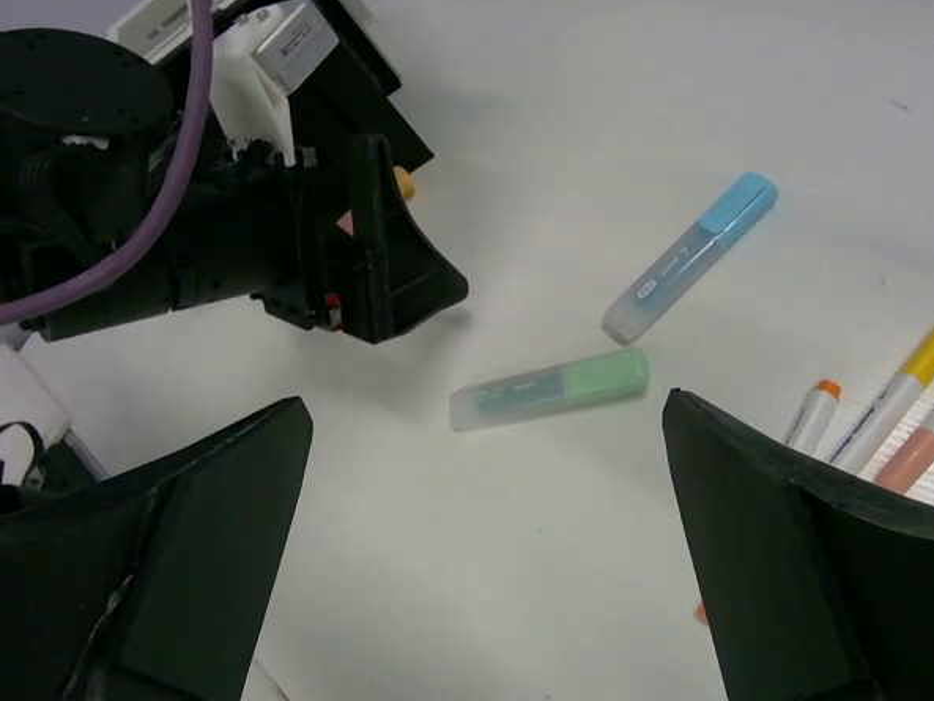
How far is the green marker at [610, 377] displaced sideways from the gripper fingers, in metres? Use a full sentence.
In the left-right direction, the green marker at [610, 377] is displaced from the claw by 0.060 m to the right.
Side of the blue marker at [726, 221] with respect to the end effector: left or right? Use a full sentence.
Relative to the end effector, the blue marker at [726, 221] falls on the right.
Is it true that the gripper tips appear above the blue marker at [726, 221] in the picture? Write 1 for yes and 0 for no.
0.
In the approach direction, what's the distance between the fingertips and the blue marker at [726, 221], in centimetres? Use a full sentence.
Moving straight along its axis, the tool tip reaches the level of the blue marker at [726, 221] after 17.6 cm.
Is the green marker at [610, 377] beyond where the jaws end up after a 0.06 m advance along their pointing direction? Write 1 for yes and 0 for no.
1
